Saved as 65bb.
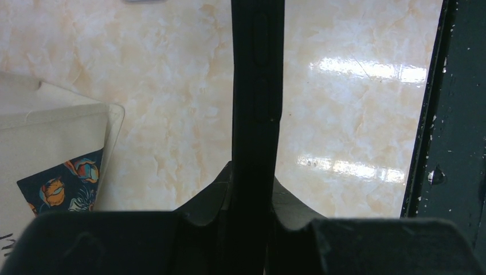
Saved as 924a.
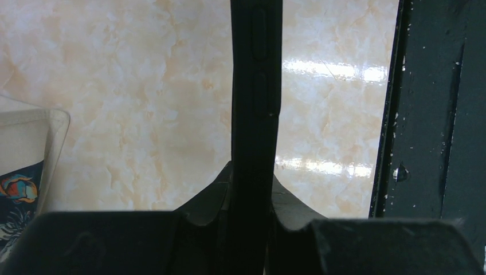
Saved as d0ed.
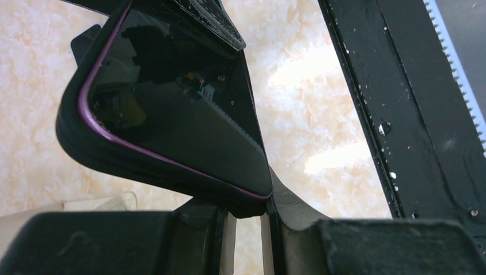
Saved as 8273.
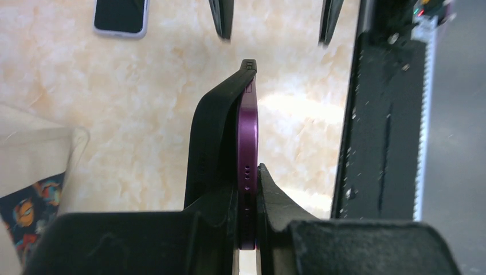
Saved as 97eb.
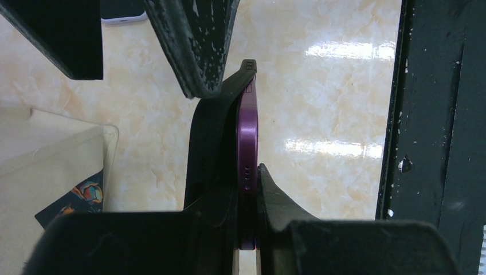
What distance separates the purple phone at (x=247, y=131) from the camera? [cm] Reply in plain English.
Around 9.0cm.

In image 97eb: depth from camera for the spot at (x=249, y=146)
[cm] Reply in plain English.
Somewhere near 9.1cm.

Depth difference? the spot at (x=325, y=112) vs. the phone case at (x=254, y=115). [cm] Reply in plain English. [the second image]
The spot at (x=325, y=112) is farther by 22.0cm.

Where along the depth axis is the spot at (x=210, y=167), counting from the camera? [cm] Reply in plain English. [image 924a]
Maybe 29.2cm.

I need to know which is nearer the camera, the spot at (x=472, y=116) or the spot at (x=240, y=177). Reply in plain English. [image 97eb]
Pretty sure it's the spot at (x=240, y=177).

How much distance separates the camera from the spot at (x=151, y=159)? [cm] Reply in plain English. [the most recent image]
Depth: 35.7cm.

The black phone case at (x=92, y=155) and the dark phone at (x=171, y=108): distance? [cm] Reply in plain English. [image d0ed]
My estimate is 3.1cm.

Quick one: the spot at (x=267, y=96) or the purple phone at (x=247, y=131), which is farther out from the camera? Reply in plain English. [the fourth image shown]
That would be the spot at (x=267, y=96).

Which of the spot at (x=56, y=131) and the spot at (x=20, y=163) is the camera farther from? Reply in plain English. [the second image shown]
Probably the spot at (x=56, y=131).

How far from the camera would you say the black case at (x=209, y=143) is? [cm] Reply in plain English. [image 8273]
Roughly 9.3cm from the viewpoint.

